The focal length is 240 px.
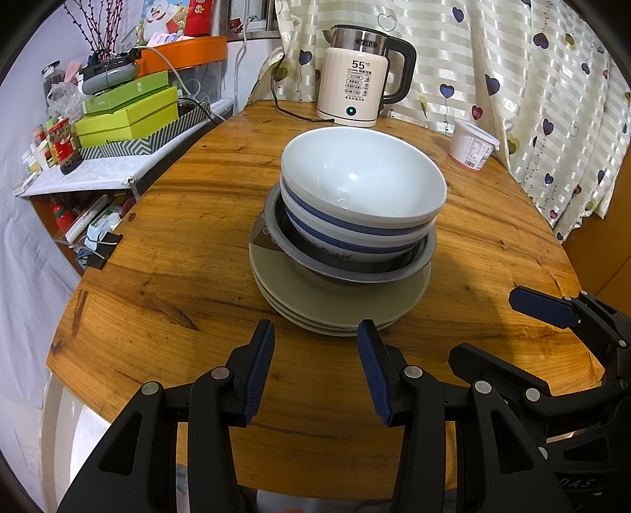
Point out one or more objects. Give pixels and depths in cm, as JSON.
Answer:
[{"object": "electric kettle", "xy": [359, 79], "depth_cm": 37.9}, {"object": "white plastic tub", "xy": [471, 144], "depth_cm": 38.1}, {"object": "grey metal bowl", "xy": [394, 268], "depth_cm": 14.8}, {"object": "round wooden table", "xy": [178, 257], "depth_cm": 20.6}]

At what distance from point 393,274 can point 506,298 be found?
0.196 m

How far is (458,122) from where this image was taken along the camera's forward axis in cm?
38.1

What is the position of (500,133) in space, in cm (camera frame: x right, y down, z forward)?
(53.3, -37.2, 45.9)

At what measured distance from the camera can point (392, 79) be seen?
1.479ft

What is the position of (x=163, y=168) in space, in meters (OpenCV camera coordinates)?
(-0.297, -0.189, 0.386)

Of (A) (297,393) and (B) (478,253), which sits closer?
(A) (297,393)

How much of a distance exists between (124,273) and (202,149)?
25.5cm

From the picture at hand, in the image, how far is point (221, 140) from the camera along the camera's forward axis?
368 millimetres

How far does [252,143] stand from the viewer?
362mm

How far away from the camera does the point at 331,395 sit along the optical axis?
14.8 cm

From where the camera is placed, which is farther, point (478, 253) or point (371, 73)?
point (371, 73)

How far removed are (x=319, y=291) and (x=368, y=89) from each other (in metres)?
0.463

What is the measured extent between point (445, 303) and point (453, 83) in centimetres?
67.8

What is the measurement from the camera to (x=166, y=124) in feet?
1.249

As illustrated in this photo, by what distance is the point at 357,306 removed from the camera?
15.6 cm

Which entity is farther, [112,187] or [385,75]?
[385,75]

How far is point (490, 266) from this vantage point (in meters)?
0.242
